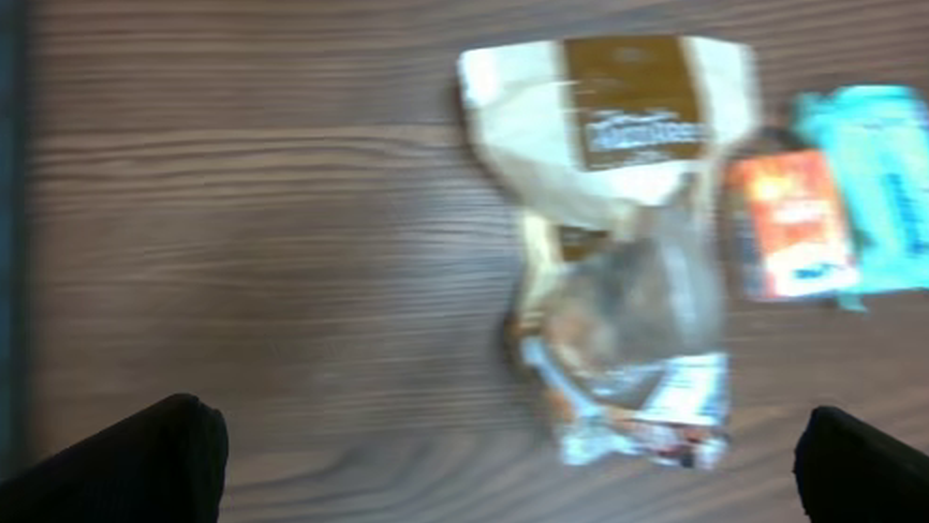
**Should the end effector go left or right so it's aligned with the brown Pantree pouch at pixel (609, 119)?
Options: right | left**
right

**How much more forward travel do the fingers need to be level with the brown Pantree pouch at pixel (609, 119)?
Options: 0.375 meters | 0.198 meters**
0.198 meters

